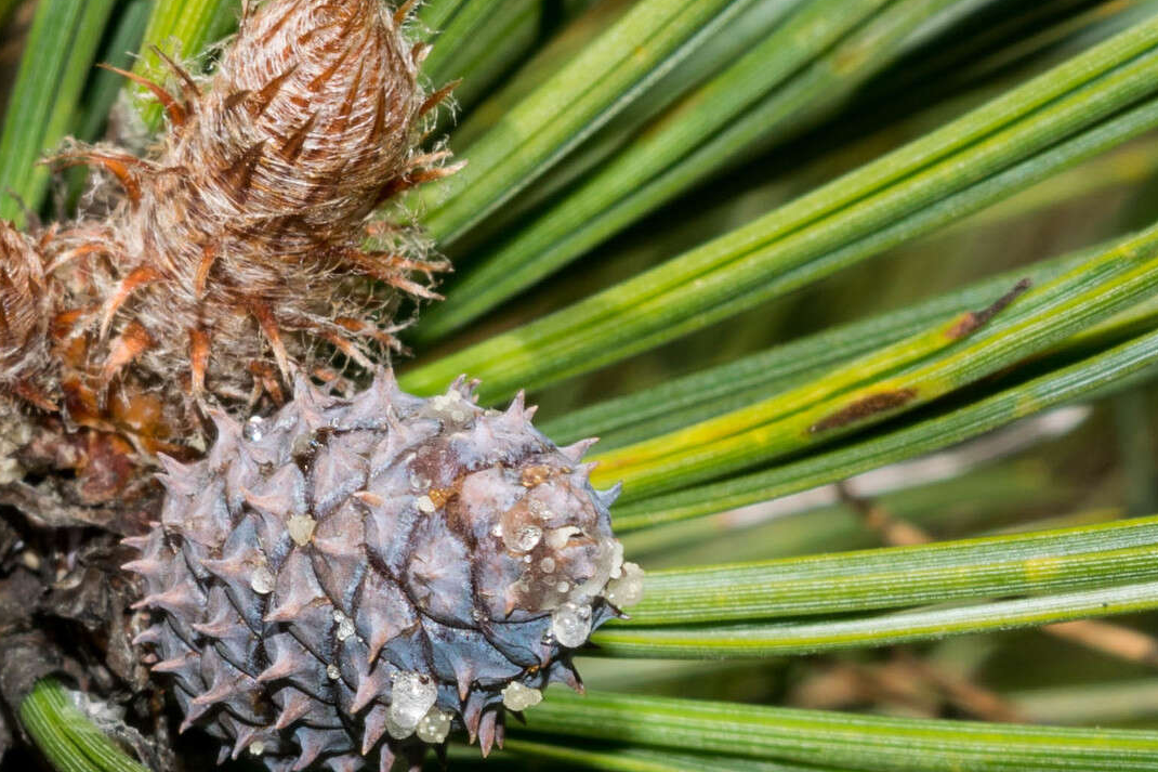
### depth of the immature purple pine cone seen at (374, 576)
Use cm.
The immature purple pine cone seen at (374, 576) sits about 10.1 cm away.

